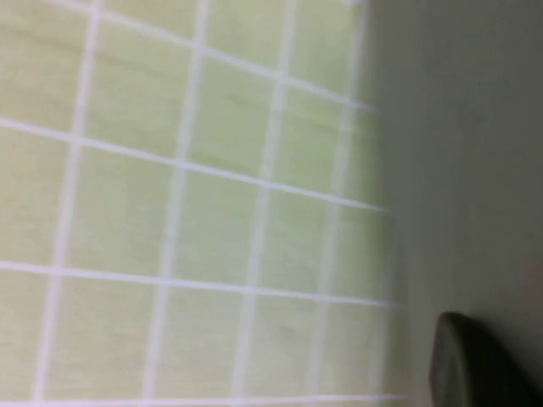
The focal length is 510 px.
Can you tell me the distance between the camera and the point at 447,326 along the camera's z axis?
0.350 feet

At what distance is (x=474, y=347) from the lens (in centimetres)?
9.5

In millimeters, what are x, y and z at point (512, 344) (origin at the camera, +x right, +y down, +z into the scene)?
(46, 25, 96)

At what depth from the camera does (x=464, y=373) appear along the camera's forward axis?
87 mm

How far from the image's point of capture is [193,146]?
0.223 metres

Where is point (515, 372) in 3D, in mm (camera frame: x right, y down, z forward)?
(43, 28, 89)

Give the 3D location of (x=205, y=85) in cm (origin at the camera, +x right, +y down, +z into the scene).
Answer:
(-2.6, -5.4, 22.4)

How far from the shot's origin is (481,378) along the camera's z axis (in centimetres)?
8.4

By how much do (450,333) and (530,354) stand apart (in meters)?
0.015

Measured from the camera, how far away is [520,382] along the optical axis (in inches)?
3.34

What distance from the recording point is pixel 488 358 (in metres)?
0.091

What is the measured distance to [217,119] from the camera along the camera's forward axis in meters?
0.227

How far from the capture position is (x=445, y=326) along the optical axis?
0.107m

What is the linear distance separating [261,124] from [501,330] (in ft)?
0.519
